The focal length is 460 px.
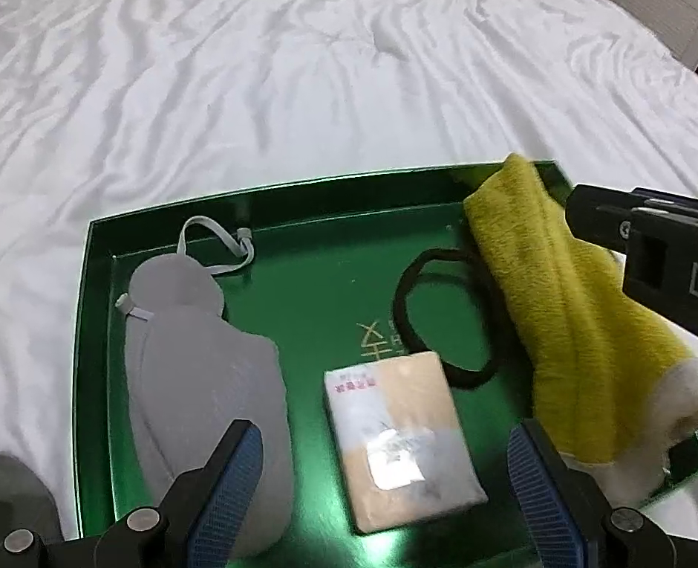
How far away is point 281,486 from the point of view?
16.1cm

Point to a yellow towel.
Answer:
(572, 324)

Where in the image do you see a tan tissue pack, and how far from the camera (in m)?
[405,439], 0.185 m

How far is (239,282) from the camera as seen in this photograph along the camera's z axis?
0.248m

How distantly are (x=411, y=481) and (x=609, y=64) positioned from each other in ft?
1.759

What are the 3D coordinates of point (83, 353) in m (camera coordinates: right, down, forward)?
(-0.129, 0.031, 0.196)

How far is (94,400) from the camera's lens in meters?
0.194

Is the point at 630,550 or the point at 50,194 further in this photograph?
the point at 50,194

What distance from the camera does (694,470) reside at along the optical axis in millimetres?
170

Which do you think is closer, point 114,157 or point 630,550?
point 630,550

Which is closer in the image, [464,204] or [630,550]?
[630,550]

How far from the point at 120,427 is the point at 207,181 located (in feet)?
0.525

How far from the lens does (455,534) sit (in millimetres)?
181

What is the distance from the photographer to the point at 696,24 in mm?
932

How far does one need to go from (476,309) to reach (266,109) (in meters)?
0.218

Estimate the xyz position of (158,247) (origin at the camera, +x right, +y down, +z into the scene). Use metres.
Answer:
(-0.112, -0.022, 0.255)

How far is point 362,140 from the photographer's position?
319mm

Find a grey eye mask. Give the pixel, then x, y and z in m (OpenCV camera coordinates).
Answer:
(209, 383), at (-0.055, 0.038, 0.173)

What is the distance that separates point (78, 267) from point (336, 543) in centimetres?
20.4

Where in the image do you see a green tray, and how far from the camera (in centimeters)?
(320, 257), 26.1 centimeters

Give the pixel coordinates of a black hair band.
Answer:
(439, 324)

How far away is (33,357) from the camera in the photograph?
0.206 metres
